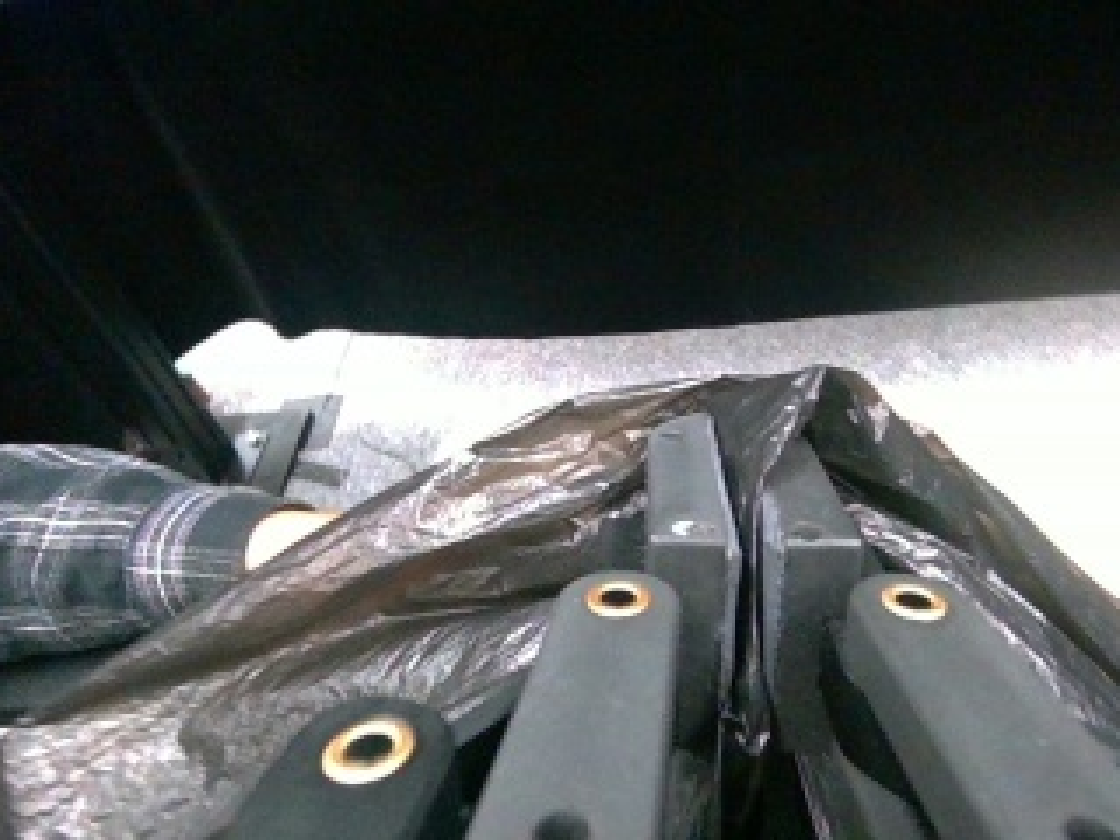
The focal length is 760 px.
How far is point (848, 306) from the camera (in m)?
1.27
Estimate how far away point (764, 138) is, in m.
1.05
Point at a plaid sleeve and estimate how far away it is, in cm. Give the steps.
Position in the image: (68, 544)
Edge pixels: (80, 648), (95, 453)
Size in pixels = √((95 - 80)² + (648 - 453)²) = 196 px
Physical size ≈ 9.5 cm
Distance = focal length × physical size / size in pixels = 760 × 9.5 / 196 = 36.8 cm
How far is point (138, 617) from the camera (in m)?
0.35
